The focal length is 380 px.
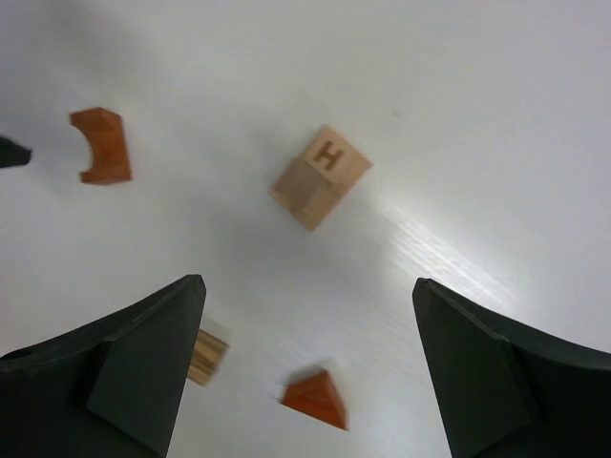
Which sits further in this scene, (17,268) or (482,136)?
(17,268)

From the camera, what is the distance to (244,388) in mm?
335

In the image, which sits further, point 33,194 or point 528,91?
point 33,194

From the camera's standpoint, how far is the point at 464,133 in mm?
304

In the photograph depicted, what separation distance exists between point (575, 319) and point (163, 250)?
1.160 feet

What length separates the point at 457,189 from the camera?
30.7cm

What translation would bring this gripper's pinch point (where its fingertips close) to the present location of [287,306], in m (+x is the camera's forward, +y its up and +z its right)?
(0.178, -0.042, -0.019)

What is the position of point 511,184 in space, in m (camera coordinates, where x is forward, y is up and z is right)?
(0.302, 0.040, 0.161)

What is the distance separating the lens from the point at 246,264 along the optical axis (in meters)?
0.329

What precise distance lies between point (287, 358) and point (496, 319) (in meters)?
0.257

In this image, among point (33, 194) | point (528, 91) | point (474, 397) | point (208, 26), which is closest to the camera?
point (474, 397)

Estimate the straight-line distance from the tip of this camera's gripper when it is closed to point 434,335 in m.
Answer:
0.051

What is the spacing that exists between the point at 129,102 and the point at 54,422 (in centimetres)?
33.0

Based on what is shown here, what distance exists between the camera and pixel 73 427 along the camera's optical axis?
0.226ft

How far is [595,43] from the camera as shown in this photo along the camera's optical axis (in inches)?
11.42

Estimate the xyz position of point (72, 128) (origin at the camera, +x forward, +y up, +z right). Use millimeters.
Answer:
(340, 97, -220)

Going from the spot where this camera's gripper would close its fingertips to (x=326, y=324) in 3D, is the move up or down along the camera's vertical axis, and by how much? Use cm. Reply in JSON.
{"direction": "down", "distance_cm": 5.7}

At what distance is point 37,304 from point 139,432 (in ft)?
1.110

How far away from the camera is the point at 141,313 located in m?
0.102

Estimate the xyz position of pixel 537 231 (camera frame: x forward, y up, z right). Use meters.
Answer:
(0.302, 0.002, 0.183)

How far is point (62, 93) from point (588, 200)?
0.463 metres

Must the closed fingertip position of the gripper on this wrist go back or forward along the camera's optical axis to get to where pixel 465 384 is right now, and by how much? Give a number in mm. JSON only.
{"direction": "back", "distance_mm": 50}

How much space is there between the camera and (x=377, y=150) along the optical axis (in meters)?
0.312

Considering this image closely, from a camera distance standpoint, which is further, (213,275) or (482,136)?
(213,275)

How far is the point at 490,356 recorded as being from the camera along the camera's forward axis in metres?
0.085

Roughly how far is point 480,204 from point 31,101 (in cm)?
41.1

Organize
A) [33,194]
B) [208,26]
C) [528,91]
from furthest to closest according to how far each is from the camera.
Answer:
[33,194] > [208,26] > [528,91]
